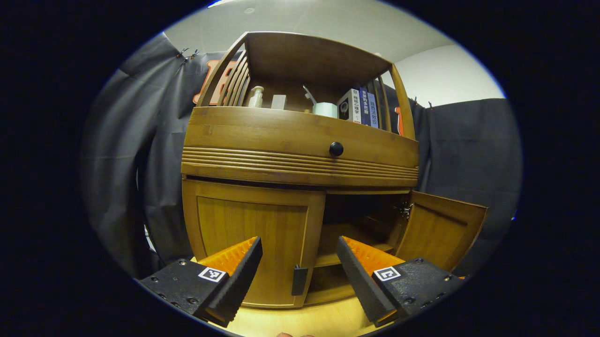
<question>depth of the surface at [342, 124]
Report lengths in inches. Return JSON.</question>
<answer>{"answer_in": 10.4}</answer>
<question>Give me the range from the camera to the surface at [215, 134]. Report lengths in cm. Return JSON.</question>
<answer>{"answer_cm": 21.6}</answer>
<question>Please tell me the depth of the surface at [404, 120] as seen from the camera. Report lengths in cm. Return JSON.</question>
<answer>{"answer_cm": 33.0}</answer>
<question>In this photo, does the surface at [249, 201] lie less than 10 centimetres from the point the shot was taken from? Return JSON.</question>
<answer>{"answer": false}</answer>
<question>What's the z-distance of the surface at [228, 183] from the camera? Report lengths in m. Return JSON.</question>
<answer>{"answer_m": 0.228}</answer>
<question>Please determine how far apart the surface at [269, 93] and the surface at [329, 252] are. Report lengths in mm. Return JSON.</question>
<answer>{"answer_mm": 742}</answer>
